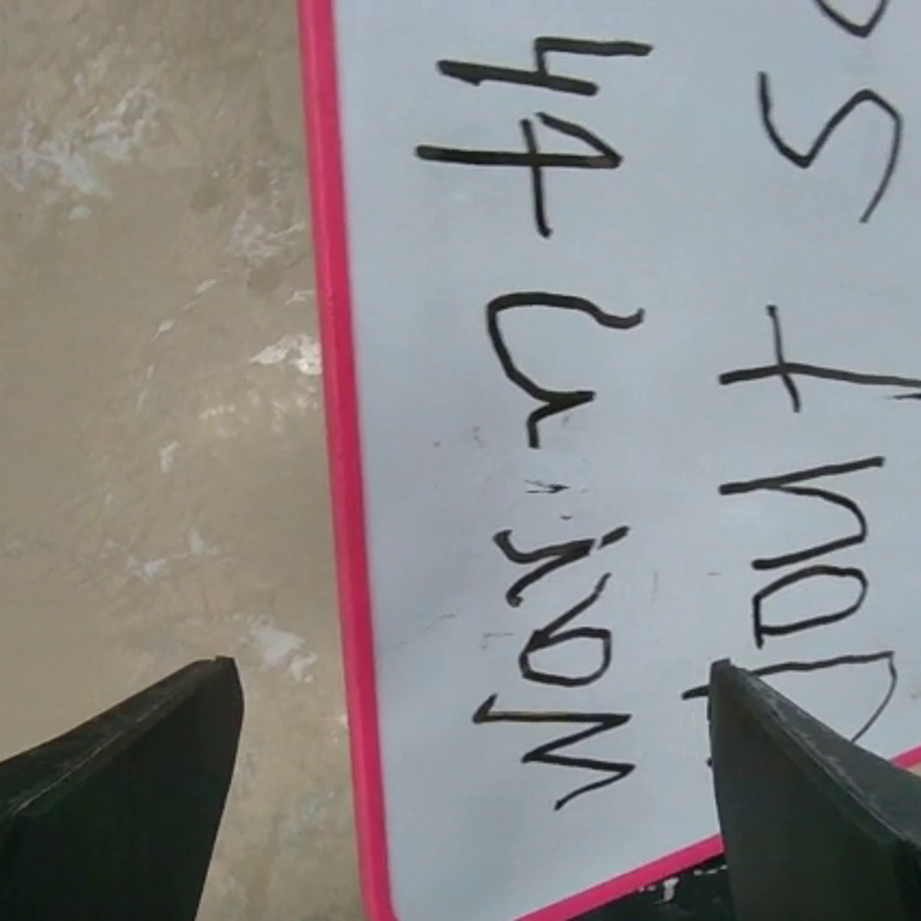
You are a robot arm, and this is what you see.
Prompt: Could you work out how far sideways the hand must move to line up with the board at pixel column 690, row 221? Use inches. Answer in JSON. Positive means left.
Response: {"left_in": -2.1}

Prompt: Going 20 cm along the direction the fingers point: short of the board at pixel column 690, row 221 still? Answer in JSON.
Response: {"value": false}

